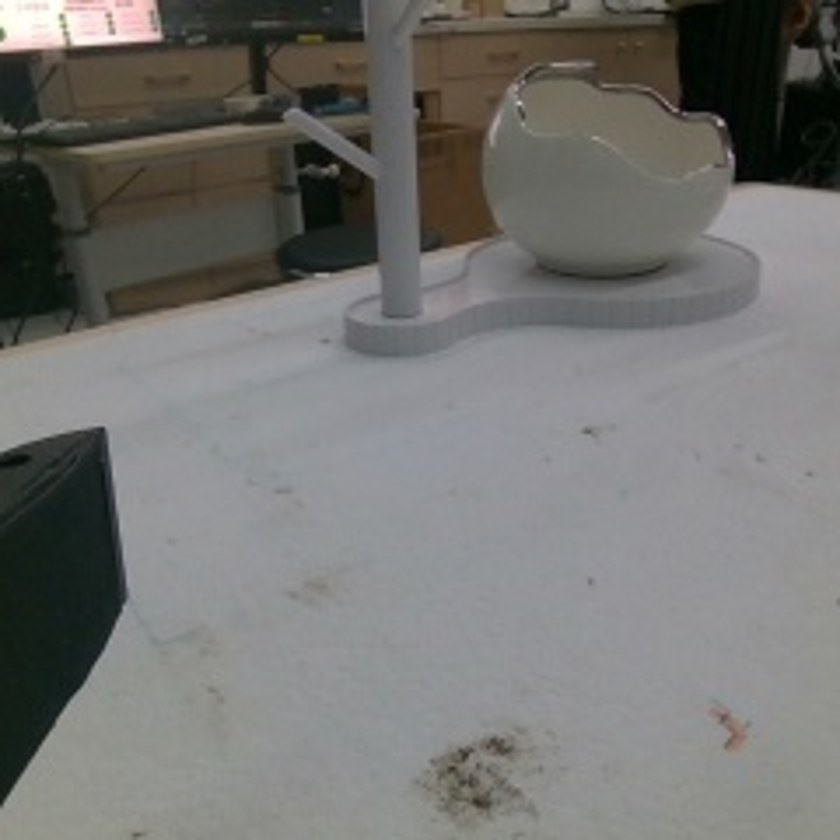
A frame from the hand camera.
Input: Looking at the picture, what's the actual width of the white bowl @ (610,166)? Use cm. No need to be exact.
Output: roughly 12 cm
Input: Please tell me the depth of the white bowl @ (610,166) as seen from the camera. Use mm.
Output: roughly 370 mm
